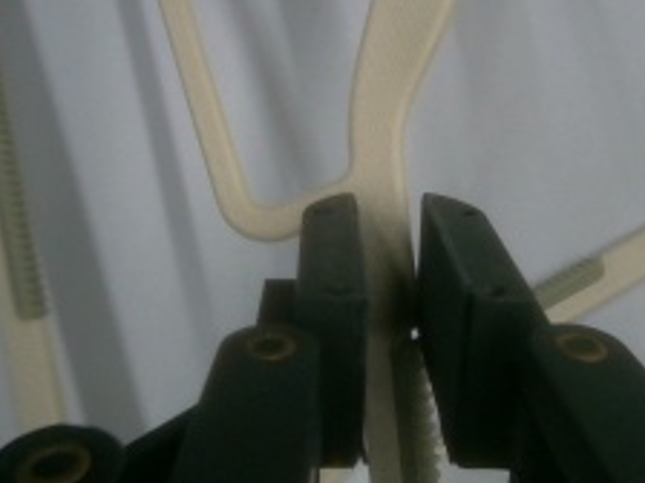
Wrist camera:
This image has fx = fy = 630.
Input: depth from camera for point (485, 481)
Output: 15 cm
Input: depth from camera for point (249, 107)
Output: 16 cm
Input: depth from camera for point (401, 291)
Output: 9 cm
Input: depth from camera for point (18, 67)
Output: 16 cm
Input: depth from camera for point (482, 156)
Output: 16 cm
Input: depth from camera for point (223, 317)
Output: 15 cm
